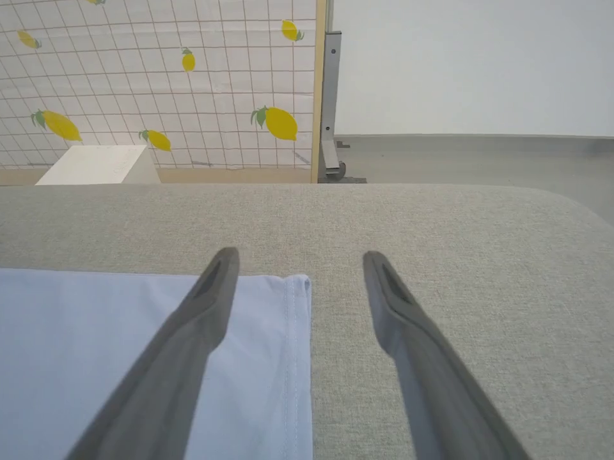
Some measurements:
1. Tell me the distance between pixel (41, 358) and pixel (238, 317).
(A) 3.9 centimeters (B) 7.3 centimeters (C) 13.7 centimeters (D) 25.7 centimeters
(C) 13.7 centimeters
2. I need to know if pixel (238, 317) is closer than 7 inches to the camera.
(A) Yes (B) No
(B) No
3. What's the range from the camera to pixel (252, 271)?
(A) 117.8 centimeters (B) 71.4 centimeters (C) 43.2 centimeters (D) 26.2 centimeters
(D) 26.2 centimeters
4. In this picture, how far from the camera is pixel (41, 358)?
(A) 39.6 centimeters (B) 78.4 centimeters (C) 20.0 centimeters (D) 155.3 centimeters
(C) 20.0 centimeters
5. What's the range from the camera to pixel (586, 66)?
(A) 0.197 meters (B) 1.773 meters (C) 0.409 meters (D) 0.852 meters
(D) 0.852 meters
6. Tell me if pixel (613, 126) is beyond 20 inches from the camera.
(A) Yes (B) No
(A) Yes
